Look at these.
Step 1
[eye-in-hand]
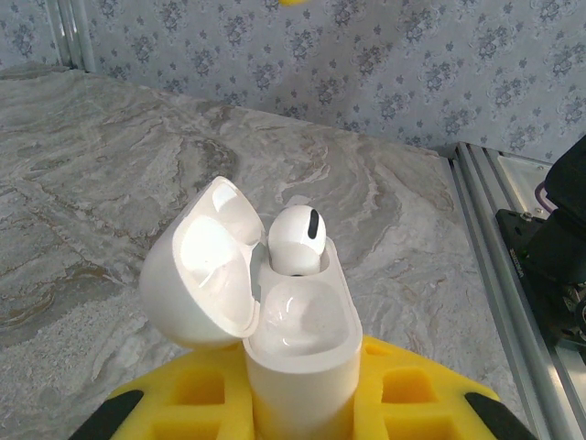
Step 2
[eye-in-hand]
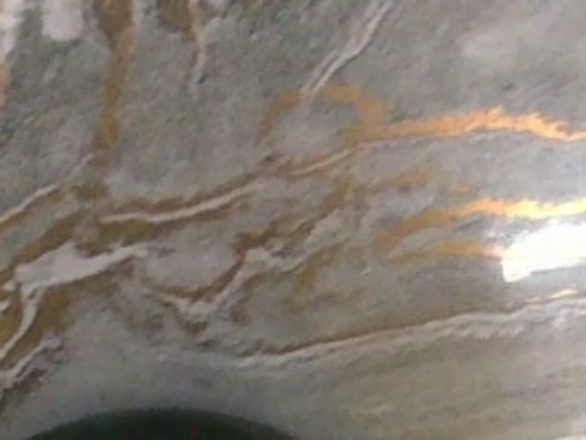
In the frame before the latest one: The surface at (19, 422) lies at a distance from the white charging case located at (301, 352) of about 23 centimetres.
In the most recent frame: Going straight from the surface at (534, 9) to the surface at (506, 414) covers 4 centimetres.
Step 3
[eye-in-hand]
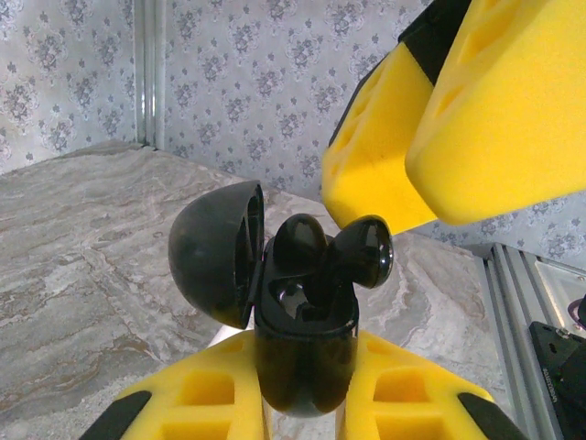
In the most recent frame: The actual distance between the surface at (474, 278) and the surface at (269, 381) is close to 53 centimetres.
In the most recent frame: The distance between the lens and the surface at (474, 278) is 53 centimetres.
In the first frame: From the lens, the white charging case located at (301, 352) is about 6 centimetres away.
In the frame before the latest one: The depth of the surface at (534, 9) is 7 centimetres.
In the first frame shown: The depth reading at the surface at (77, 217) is 34 centimetres.
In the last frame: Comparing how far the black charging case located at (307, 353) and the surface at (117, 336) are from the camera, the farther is the surface at (117, 336).
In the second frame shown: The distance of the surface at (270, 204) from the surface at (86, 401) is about 3 centimetres.
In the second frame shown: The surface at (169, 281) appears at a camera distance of 8 centimetres.
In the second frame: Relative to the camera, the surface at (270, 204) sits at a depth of 8 centimetres.
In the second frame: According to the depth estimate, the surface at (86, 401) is 8 centimetres from the camera.
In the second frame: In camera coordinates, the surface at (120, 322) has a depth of 8 centimetres.
